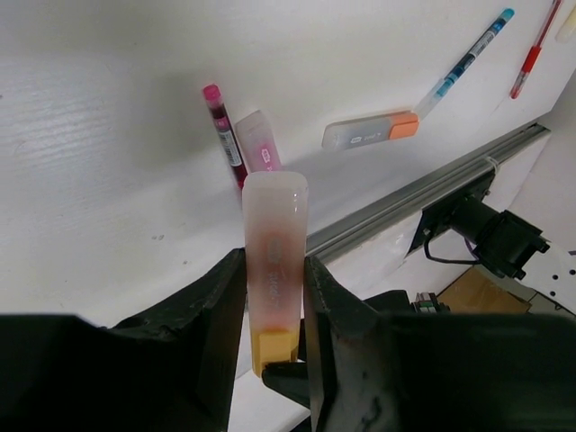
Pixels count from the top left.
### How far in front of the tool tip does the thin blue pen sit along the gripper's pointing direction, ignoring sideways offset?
9.9 inches from the fingertips.

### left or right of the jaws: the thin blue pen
Right, no doubt.

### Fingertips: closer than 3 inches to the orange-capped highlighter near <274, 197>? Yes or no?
yes

